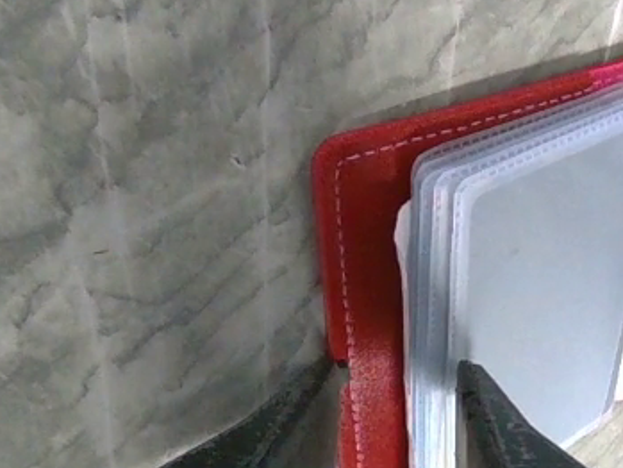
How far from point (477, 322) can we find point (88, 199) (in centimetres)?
7.2

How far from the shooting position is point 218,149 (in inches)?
4.63

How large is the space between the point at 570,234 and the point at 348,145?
0.166ft

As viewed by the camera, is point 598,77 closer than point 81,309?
No

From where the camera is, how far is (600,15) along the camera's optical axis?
0.14 metres

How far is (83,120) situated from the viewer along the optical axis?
106 mm

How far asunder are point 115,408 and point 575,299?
3.64 inches

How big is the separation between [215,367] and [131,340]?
0.67 inches

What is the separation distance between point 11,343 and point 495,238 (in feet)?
0.26

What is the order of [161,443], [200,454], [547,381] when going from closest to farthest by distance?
[200,454]
[161,443]
[547,381]

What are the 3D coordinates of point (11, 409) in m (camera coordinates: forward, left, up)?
(0.122, 0.044, -0.027)

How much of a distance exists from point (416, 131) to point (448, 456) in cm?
7.4

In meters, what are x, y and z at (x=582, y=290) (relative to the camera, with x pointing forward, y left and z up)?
(0.156, -0.057, -0.012)

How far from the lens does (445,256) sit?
0.429 feet

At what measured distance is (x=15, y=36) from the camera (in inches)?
3.87

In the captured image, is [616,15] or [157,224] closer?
[157,224]

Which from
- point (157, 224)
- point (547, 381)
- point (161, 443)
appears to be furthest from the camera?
point (547, 381)

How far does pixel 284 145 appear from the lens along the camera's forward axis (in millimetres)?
123

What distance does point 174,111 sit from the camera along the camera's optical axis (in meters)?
0.11

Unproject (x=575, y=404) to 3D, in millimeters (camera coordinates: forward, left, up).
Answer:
(178, -64, -41)

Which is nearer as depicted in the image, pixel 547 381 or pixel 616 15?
pixel 616 15

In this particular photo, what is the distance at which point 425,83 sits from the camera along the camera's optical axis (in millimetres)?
130

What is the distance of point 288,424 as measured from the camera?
0.11 metres
